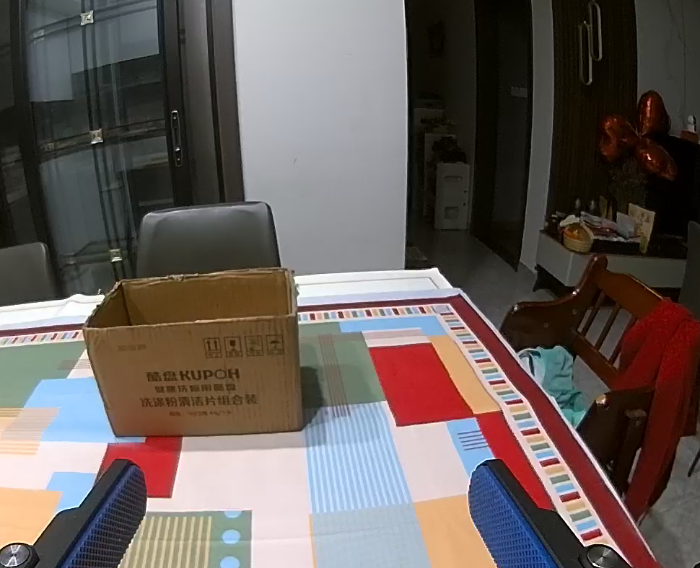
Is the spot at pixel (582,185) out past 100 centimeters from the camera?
Yep
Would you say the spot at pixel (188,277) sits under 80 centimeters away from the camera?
Yep
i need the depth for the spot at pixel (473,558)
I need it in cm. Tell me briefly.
Looks like 33.2 centimeters.
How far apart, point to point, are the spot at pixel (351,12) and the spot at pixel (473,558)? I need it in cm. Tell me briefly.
About 156.9 centimeters.
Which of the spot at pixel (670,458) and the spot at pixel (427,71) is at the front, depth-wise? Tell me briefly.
Should be the spot at pixel (670,458).
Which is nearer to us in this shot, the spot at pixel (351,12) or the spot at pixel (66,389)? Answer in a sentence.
It looks like the spot at pixel (66,389) is nearer.
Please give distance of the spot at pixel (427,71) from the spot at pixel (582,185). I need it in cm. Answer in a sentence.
They're about 215.7 centimeters apart.
